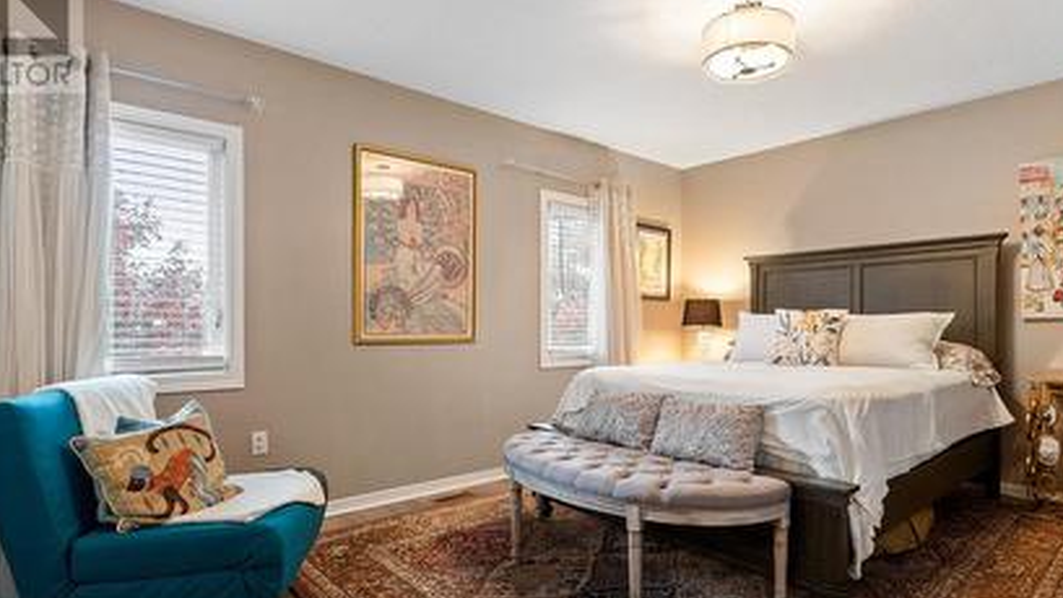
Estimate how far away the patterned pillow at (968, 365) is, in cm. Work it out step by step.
Edge pixels: (934, 347), (1001, 378)
Physical size ≈ 42.9 cm
Apparent size = √((1001 - 934)² + (378 - 347)²) = 74 px
Focal length ≈ 580 px
Distance from the camera = focal length × physical size / apparent size = 580 × 42.9 / 74 = 336.2 cm
